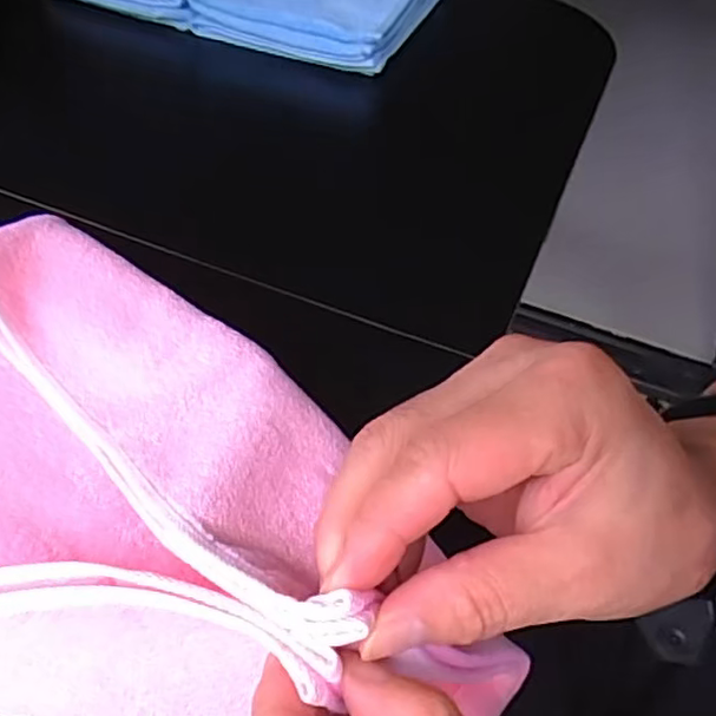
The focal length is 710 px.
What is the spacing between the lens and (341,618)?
0.609ft

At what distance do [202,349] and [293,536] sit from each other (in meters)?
0.122

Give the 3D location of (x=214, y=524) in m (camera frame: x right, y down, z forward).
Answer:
(-0.049, 0.056, 0.235)

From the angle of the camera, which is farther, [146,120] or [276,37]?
[146,120]

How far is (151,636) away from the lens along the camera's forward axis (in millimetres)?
231

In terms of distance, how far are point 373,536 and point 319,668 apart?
38 millimetres

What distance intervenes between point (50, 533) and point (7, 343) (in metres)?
0.109

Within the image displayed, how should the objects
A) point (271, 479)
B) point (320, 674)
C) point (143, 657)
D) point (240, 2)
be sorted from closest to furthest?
point (320, 674)
point (143, 657)
point (271, 479)
point (240, 2)

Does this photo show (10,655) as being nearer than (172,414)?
Yes

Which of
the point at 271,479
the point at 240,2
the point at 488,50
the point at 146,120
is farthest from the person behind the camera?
the point at 146,120

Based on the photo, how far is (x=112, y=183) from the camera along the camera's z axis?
0.817 meters

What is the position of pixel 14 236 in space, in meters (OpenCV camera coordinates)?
(-0.191, -0.067, 0.381)

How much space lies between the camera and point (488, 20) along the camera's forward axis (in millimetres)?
664

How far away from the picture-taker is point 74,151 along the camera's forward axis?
0.767 meters

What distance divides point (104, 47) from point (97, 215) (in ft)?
0.839

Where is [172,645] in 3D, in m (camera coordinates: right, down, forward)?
(-0.062, 0.095, 0.231)

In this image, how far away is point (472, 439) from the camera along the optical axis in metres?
0.187

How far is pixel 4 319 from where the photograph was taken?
1.157 ft

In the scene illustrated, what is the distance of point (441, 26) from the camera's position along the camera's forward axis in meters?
0.674

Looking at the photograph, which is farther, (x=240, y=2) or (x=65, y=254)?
(x=240, y=2)

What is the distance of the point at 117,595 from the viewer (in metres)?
0.223

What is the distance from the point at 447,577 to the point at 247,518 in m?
0.082

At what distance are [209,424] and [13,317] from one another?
138mm
